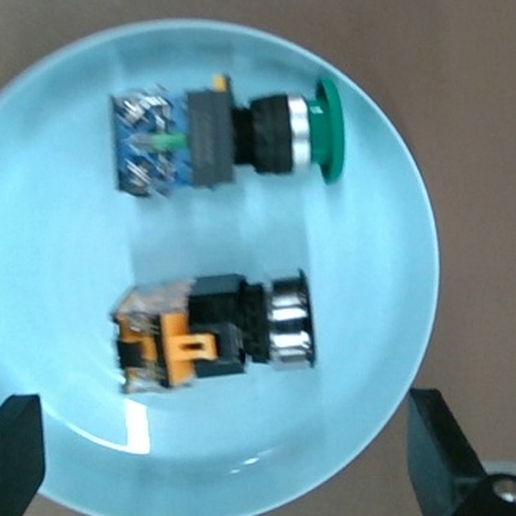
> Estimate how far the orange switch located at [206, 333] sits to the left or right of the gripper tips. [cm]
1.0 cm left
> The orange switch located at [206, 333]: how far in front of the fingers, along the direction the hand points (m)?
0.041 m
